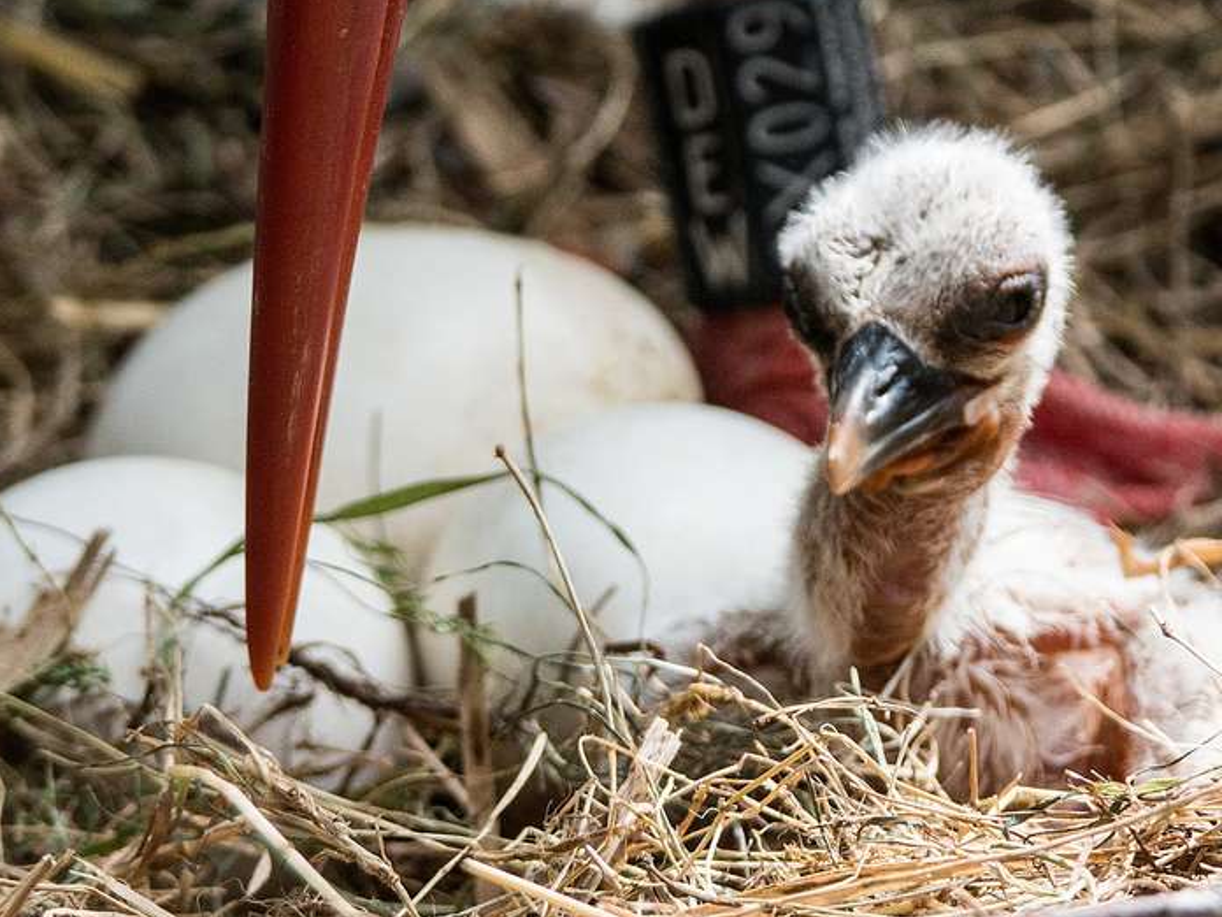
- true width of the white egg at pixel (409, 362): 4 cm
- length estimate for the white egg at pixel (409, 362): 8 cm
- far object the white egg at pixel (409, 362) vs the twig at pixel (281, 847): the white egg
